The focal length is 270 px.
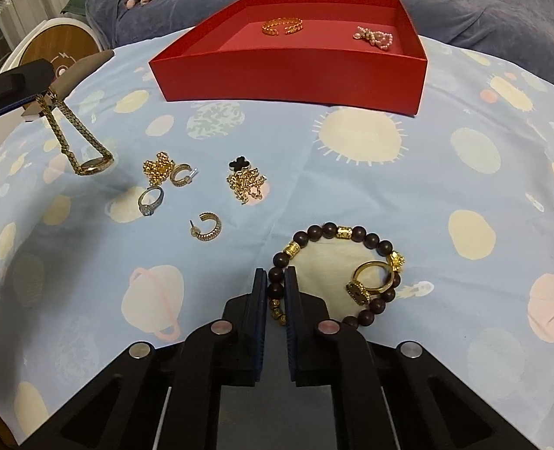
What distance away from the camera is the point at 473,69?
213mm

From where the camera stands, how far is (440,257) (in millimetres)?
124

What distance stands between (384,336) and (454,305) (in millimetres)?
41

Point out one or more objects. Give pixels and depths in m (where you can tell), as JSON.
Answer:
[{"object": "beaded bracelet", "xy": [336, 272]}, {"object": "desk", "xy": [471, 184], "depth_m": 0.143}, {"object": "gold bangle", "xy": [281, 26]}]

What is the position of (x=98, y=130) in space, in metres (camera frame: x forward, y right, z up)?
(0.236, -0.199, 0.102)

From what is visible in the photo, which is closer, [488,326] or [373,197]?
[488,326]

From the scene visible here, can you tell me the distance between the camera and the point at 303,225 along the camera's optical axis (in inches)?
5.76

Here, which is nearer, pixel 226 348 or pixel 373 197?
pixel 226 348

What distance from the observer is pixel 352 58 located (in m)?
0.153

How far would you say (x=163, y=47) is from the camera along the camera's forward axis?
341mm

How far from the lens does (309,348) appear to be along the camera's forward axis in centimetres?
7.2

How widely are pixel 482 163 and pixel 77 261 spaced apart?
301 mm

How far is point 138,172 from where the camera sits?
7.40 inches

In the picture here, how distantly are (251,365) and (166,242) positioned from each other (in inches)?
4.29

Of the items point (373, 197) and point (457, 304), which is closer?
point (457, 304)

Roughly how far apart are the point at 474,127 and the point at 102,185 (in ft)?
1.032

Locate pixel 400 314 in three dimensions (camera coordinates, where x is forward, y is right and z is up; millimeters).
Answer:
(114, 59, -44)

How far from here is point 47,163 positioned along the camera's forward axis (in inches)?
8.96
